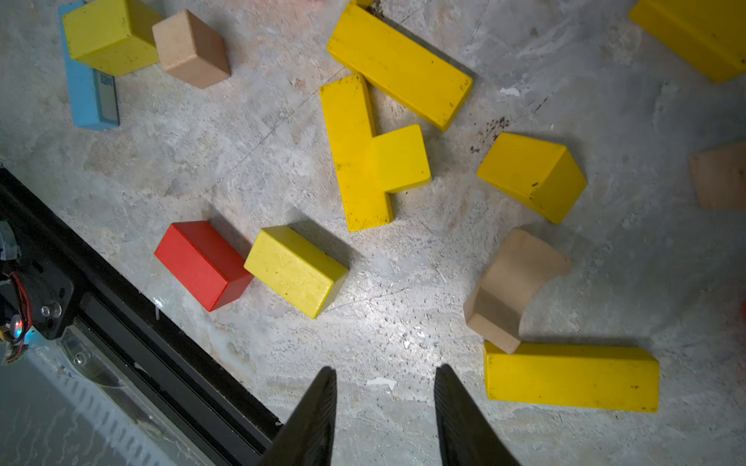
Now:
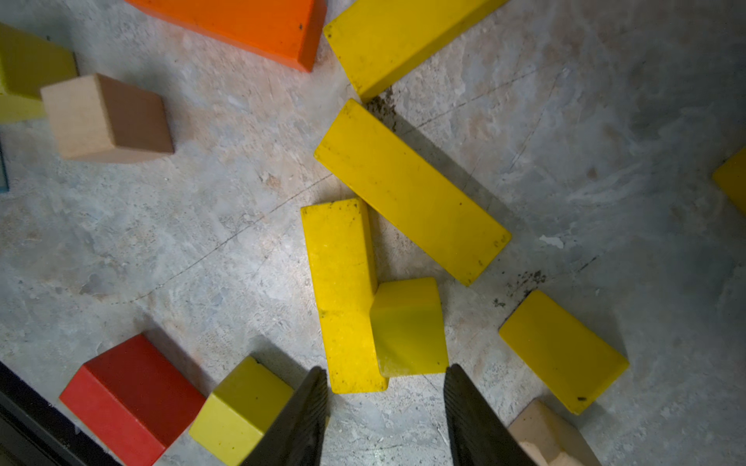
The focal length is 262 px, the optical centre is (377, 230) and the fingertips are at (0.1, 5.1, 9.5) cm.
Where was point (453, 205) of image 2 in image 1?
[426, 64]
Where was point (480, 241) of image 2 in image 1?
[449, 87]
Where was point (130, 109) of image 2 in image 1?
[205, 38]
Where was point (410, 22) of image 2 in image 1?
out of view
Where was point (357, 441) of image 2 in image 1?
[372, 289]
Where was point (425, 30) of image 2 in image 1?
out of view
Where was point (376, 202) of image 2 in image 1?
[372, 72]
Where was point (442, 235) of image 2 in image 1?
[420, 87]
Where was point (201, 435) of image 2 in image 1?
[253, 266]
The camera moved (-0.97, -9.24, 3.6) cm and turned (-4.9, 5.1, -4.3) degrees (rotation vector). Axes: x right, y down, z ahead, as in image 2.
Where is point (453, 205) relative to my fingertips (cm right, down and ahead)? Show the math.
Match in image 1: (426, 64)
Lens distortion: small, but non-square pixels can throw off triangulation
Depth ≈ 11.3 cm
Right of the camera = (x - centre x) × depth / focal length = (453 - 377) × 11.3 / 262 = 3.3 cm
Down from the camera = (y - centre y) × depth / focal length = (205 - 230) × 11.3 / 262 = -1.1 cm
From the fingertips = (right, down, depth) - fingertips = (3.3, -1.1, 11.3) - (0.1, 5.1, 9.5) = (3.2, -6.2, 1.8) cm
If I closed now, would that point be between the fingertips? no
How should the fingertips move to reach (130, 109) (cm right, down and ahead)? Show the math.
Match in image 1: (205, 38)
Lens distortion: small, but non-square pixels can throw off triangulation
Depth ≈ 11.7 cm
Right of the camera ≈ -11.1 cm
Down from the camera ≈ -5.1 cm
From the fingertips = (right, down, depth) - fingertips = (-11.1, -5.1, 11.7) - (0.1, 5.1, 9.5) = (-11.2, -10.2, 2.2) cm
If I closed now, would that point be between the fingertips? no
